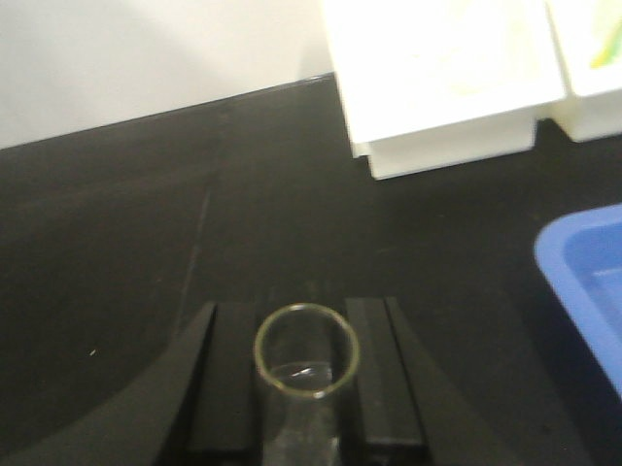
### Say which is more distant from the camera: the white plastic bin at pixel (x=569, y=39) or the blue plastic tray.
The white plastic bin.

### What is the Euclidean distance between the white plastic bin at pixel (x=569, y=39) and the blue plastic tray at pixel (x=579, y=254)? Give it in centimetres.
About 16.3 cm.

